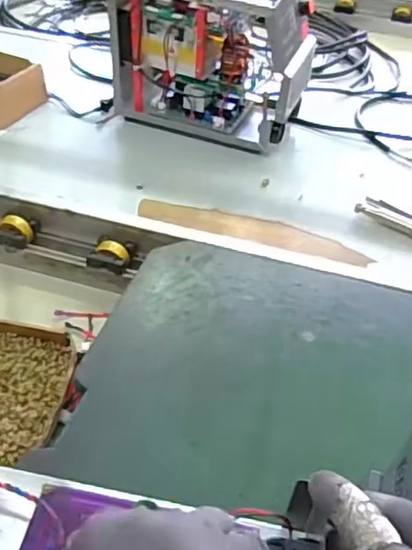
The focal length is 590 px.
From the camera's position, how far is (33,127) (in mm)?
980

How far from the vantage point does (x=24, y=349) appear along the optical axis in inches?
27.42

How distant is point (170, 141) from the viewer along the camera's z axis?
97.4cm

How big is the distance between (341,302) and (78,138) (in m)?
0.52

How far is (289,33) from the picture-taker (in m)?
0.85

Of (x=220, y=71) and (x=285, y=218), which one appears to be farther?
(x=220, y=71)

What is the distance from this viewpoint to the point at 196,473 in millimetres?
540

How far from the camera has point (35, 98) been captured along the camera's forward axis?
3.309 ft

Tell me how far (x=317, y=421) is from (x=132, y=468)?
7.35 inches

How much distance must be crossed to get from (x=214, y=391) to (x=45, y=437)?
7.11 inches

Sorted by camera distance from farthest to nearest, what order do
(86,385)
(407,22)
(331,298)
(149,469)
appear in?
(407,22) → (331,298) → (86,385) → (149,469)

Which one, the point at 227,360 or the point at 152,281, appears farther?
the point at 152,281

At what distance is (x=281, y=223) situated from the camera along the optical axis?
2.708 feet

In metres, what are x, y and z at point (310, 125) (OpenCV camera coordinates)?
(0.179, -0.257, 1.018)

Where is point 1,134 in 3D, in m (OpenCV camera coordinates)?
(-0.326, -0.224, 0.949)

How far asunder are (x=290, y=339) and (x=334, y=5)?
49.89 inches

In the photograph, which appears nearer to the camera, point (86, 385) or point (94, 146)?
point (86, 385)

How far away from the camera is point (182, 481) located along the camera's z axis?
53.3cm

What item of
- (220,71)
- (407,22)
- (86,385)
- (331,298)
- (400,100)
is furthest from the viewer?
(407,22)

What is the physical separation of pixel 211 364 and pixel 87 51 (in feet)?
2.66

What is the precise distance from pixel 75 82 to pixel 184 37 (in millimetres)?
309

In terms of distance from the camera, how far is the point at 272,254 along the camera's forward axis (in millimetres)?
769

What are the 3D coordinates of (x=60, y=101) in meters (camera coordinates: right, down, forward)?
(-0.256, -0.304, 1.045)
